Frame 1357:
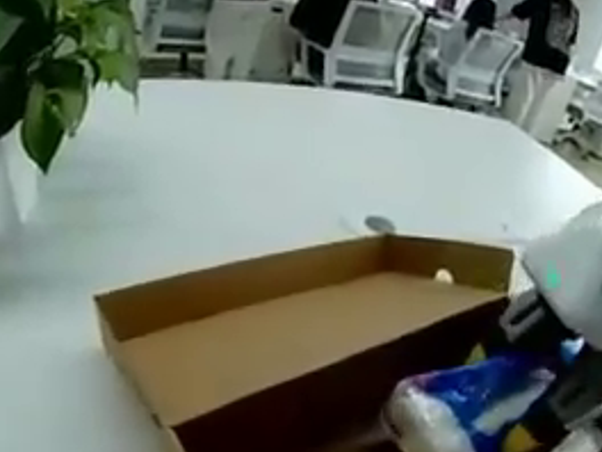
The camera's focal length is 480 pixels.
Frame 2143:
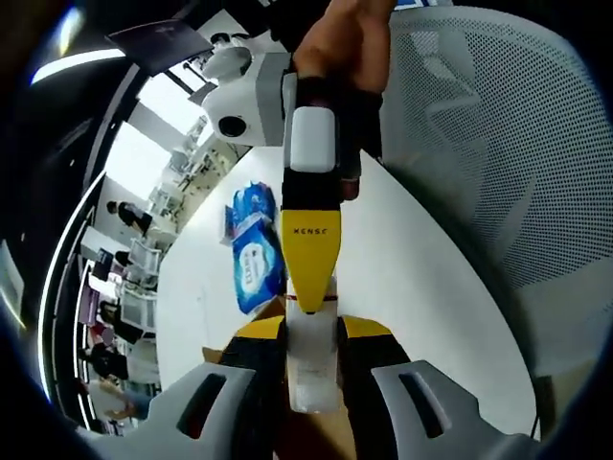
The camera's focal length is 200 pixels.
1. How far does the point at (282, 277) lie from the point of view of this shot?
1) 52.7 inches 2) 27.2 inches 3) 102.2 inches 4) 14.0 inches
4
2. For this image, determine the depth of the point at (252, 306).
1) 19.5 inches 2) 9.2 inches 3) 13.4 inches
3
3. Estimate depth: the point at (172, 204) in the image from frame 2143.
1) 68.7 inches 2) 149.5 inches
2
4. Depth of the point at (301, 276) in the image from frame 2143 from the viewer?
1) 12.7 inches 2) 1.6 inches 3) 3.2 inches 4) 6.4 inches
3
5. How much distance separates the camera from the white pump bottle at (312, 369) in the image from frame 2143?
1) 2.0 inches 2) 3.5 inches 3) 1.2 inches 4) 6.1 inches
2
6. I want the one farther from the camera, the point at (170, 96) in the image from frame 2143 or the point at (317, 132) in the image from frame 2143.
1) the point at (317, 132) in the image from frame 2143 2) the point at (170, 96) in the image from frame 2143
2
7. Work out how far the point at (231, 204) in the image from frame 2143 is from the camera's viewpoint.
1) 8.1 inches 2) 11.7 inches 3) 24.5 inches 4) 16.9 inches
3
